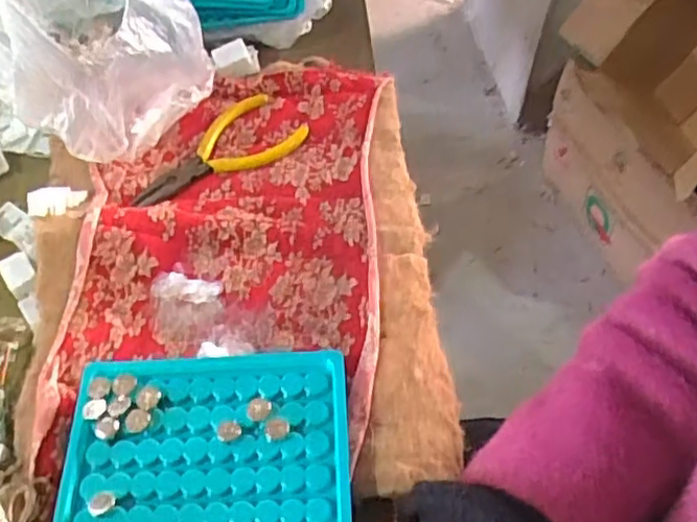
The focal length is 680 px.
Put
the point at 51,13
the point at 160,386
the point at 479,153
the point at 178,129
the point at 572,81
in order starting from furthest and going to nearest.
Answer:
the point at 479,153
the point at 572,81
the point at 51,13
the point at 178,129
the point at 160,386

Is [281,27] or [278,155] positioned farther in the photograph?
[281,27]

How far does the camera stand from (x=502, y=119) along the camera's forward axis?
4.937 ft

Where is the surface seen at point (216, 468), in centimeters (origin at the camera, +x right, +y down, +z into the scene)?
(-6.2, 9.8, 32.3)

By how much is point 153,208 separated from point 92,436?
0.149m

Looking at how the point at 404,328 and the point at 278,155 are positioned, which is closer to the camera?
the point at 404,328

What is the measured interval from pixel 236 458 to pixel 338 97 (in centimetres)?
27.7

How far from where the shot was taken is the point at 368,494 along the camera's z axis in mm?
330

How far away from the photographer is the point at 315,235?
422 mm

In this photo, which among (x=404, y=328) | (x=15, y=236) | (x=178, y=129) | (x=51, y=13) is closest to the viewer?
(x=404, y=328)

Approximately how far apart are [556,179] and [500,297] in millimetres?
273

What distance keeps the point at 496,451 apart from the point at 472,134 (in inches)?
49.71

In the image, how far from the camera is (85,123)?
40.0 centimetres

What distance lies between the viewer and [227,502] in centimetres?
31.4

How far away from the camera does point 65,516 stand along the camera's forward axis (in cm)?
30.7

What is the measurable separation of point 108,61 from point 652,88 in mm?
1017

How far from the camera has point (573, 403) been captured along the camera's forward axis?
32.1cm

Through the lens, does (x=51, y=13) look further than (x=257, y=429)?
Yes

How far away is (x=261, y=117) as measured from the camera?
1.589 ft

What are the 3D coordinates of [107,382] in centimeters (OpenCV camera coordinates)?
(-12.1, 6.1, 34.2)

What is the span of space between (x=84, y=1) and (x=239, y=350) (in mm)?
287

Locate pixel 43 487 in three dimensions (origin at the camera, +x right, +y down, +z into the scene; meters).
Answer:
(-0.146, 0.108, 0.327)

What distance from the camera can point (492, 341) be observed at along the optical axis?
3.836ft
